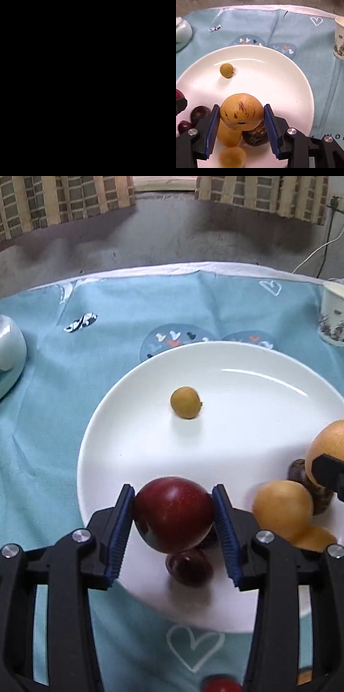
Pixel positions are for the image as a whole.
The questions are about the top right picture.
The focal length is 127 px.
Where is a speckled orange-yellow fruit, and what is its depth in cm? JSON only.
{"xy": [241, 114], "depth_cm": 10.0}
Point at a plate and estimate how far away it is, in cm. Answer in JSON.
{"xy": [285, 85], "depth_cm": 20.9}
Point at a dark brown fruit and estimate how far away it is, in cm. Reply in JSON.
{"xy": [254, 136], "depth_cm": 15.1}
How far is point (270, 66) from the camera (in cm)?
23.5
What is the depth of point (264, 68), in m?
0.241
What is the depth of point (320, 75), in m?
0.214
